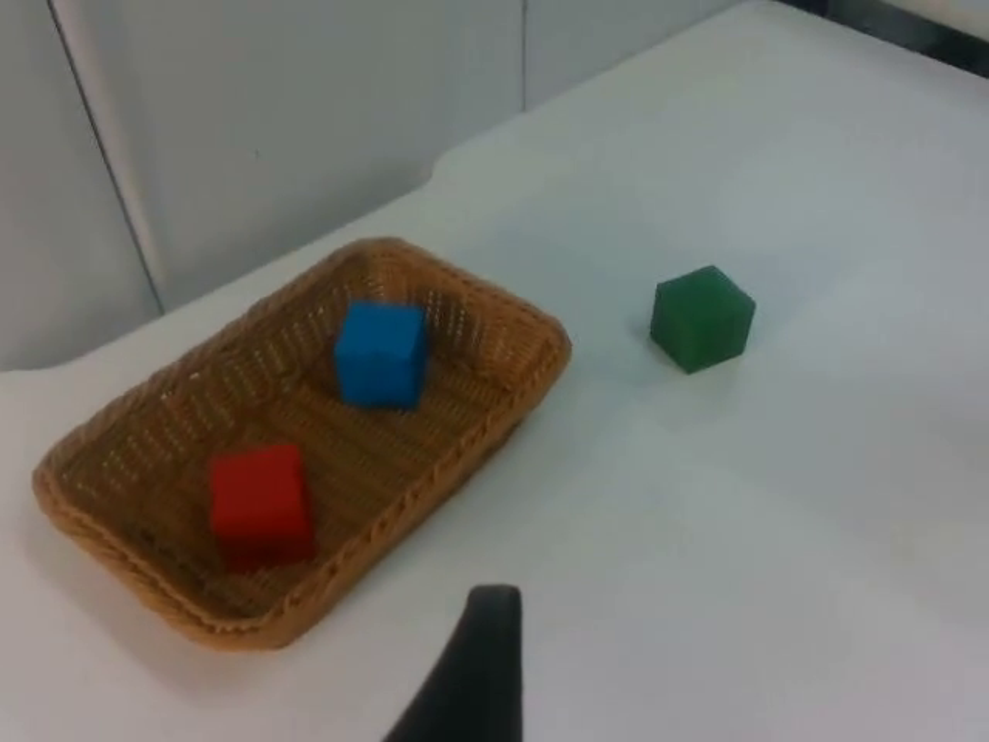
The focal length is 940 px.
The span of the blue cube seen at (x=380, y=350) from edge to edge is six centimetres.
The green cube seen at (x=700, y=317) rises five centimetres from the table.
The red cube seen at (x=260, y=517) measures five centimetres across.
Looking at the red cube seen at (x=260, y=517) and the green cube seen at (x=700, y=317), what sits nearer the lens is the red cube.
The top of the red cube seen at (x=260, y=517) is six centimetres above the table.
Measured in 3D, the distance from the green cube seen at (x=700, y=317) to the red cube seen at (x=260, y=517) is thirty-one centimetres.
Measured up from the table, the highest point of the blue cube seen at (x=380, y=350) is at six centimetres.
